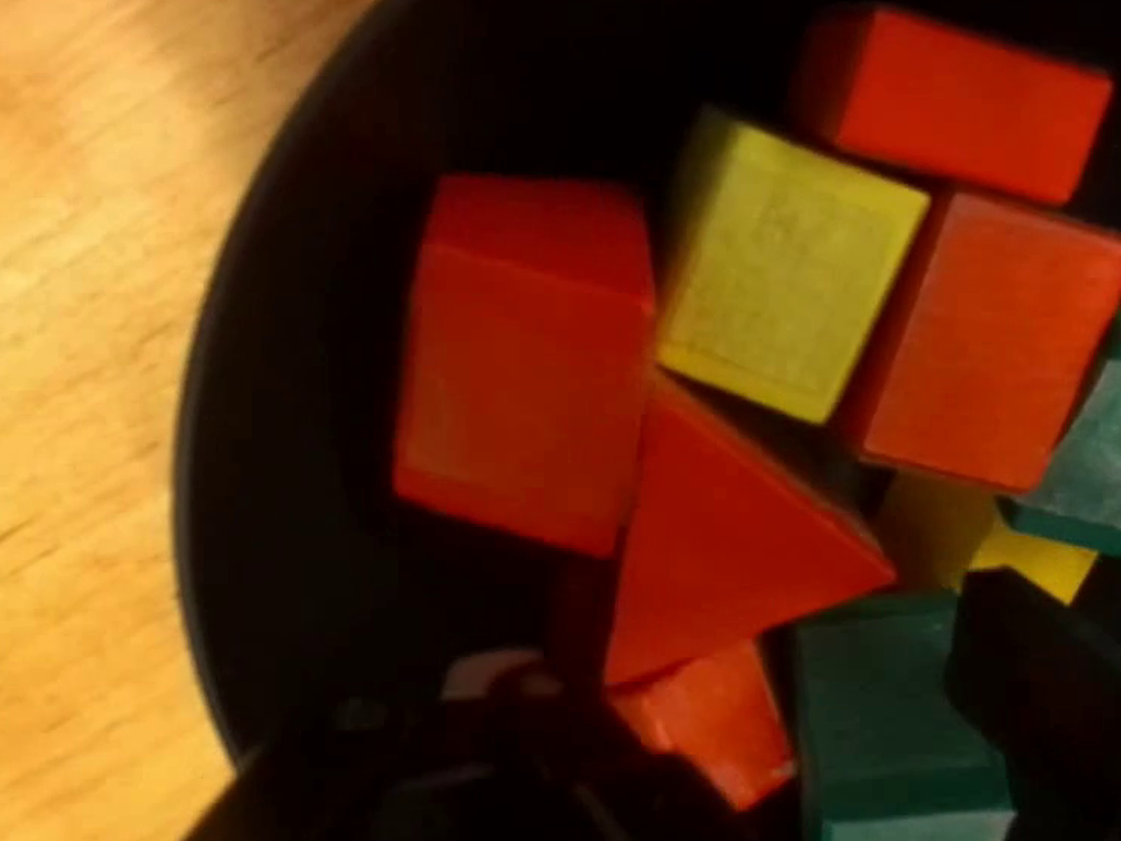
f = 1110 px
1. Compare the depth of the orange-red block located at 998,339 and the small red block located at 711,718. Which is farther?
the small red block
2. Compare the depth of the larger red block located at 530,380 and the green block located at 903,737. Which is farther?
the green block
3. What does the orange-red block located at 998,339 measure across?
2.8 cm
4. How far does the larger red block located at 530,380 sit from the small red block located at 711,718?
5.9 cm
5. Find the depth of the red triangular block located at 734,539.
15.1 cm
